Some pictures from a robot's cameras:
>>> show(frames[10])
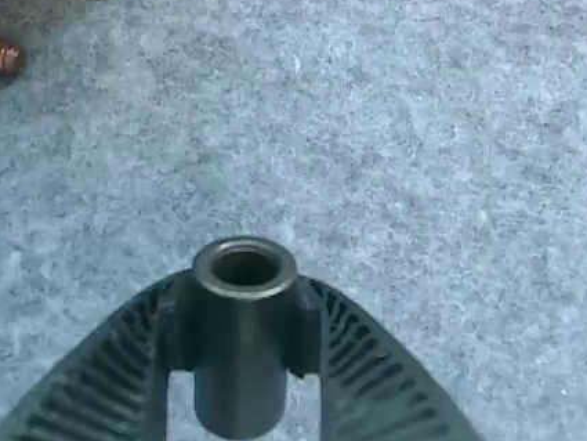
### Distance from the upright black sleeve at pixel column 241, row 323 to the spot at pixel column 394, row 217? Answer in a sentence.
A string stretched from the spot at pixel column 394, row 217 to the upright black sleeve at pixel column 241, row 323 would measure 6.5cm.

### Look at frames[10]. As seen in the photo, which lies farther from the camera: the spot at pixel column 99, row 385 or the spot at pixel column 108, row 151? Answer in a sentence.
From the camera's viewpoint, the farther of the spot at pixel column 99, row 385 and the spot at pixel column 108, row 151 is the spot at pixel column 108, row 151.

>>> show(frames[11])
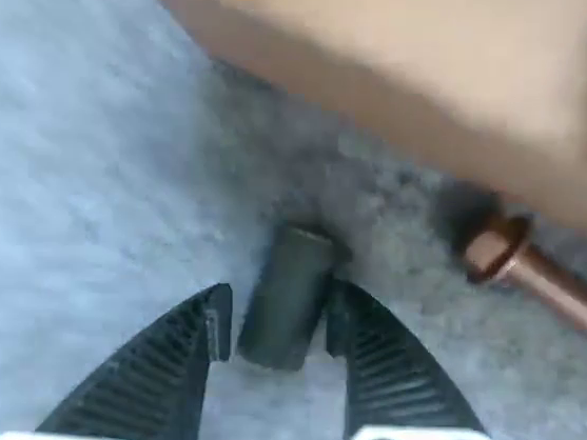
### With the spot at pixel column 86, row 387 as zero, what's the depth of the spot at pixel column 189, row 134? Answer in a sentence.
The extra depth of the spot at pixel column 189, row 134 over the spot at pixel column 86, row 387 is 5.6cm.

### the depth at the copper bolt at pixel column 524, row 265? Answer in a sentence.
The distance from the camera to the copper bolt at pixel column 524, row 265 is 11.8cm.

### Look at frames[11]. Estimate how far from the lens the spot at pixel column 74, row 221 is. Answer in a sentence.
The spot at pixel column 74, row 221 is at a depth of 14.8cm.

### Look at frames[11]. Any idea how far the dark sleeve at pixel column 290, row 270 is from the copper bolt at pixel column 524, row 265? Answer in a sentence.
A straight line from the dark sleeve at pixel column 290, row 270 to the copper bolt at pixel column 524, row 265 would be 5.8cm long.

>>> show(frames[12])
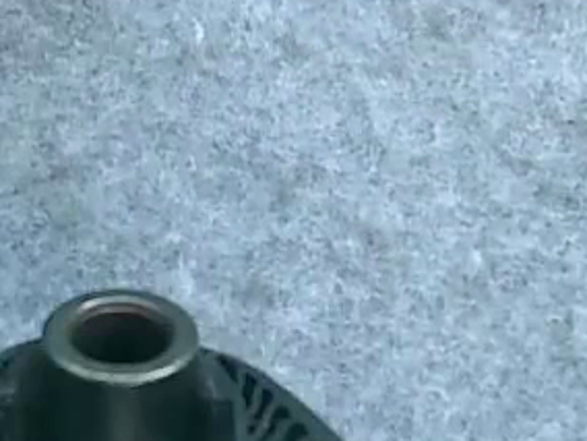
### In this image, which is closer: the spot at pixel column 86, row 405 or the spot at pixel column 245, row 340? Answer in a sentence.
Measured from the camera, the closer of the spot at pixel column 86, row 405 and the spot at pixel column 245, row 340 is the spot at pixel column 86, row 405.

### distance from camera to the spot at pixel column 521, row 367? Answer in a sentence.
Looking through the camera, the spot at pixel column 521, row 367 is about 16.1cm away.

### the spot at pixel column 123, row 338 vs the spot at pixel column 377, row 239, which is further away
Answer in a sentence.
When the spot at pixel column 123, row 338 and the spot at pixel column 377, row 239 are compared by camera distance, the farther is the spot at pixel column 377, row 239.

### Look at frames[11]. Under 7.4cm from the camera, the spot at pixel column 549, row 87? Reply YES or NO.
NO

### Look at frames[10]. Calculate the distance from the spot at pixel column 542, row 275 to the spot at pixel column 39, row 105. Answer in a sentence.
Measured point to point, the spot at pixel column 542, row 275 and the spot at pixel column 39, row 105 are 13.9cm apart.

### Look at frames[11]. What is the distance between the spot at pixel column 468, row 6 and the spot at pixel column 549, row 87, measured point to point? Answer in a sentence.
The spot at pixel column 468, row 6 and the spot at pixel column 549, row 87 are 3.1cm apart.

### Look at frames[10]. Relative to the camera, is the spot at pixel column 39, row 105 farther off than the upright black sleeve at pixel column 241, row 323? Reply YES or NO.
YES

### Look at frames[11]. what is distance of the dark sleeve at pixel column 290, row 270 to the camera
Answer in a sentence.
Seen from the camera, the dark sleeve at pixel column 290, row 270 lies at a depth of 12.5cm.

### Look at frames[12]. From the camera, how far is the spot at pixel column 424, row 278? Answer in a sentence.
The distance from the camera to the spot at pixel column 424, row 278 is 16.2cm.

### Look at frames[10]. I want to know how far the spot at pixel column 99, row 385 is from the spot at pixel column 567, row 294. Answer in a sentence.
As the crow flies, the spot at pixel column 99, row 385 to the spot at pixel column 567, row 294 is 11.5cm.

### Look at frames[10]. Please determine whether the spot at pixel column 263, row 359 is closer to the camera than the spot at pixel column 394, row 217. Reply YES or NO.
YES

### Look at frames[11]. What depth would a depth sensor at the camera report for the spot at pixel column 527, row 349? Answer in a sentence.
The picture puts the spot at pixel column 527, row 349 at a depth of 12.1cm.

